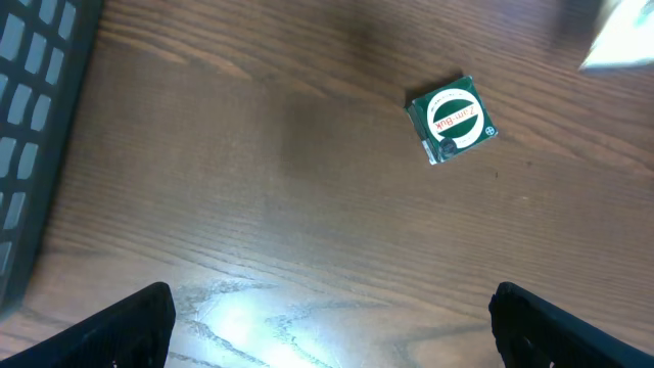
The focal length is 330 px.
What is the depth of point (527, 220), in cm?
33.3
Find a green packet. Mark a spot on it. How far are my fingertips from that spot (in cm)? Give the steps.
Where the fingertips would meet: at (326, 302), depth ~ 9.5 cm
Green packet: at (448, 113), depth ~ 30.6 cm
Ahead = object depth - fingertip depth = 30.6 - 9.5 = 21.1 cm
Right of the fingertips ~ 11.0 cm
Down from the fingertips ~ -9.9 cm
Distance = sqrt(ahead**2 + right**2 + down**2) = sqrt(21.1**2 + 11.0**2 + (-9.9)**2) = 25.8 cm
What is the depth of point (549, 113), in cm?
34.3
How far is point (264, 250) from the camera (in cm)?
30.3
